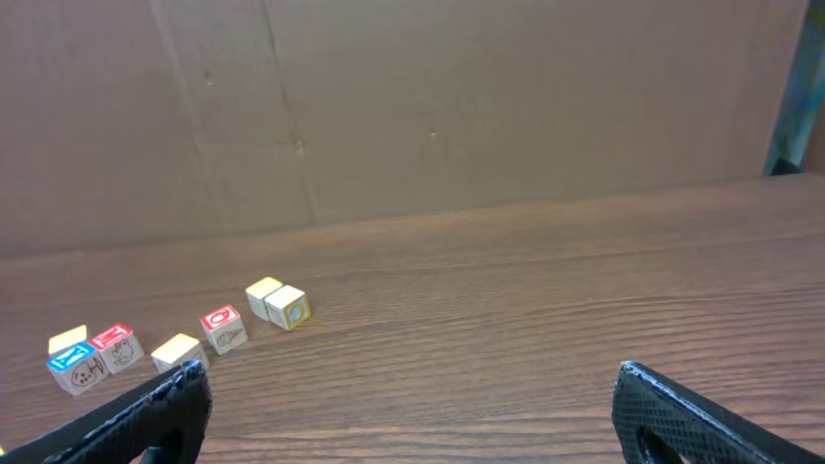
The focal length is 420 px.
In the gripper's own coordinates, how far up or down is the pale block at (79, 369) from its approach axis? 19.4 centimetres down
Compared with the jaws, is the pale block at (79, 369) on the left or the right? Left
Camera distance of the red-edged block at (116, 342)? 38.8 centimetres
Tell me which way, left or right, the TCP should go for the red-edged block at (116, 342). Left
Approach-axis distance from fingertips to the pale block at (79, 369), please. 20.9 centimetres
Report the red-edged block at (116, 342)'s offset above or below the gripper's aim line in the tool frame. 18.5 centimetres down
